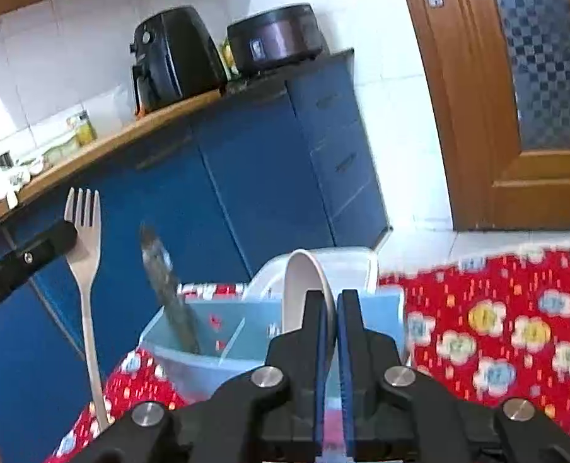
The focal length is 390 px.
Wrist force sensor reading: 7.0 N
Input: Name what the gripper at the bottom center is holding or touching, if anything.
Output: A pale spoon-like utensil
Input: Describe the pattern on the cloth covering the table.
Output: The red cloth has flowers and small white spots on it.
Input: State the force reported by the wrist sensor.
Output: The wrist sensor reports a force of 7.0 N.
Input: From this vantage point, how far off is the white spoon at (x=302, y=282) (centimetres)? Answer in a sentence.
Output: The z-distance from the camera to the white spoon at (x=302, y=282) is 13cm.
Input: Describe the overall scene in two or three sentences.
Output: This is a kitchen with blue cabinets, a wooden countertop holding dark appliances, and a wooden door on the right. In the foreground, black gripper fingers reach over a light blue divided container on a covered table. A pale fork stands upright at the left, next to another black gripper part.
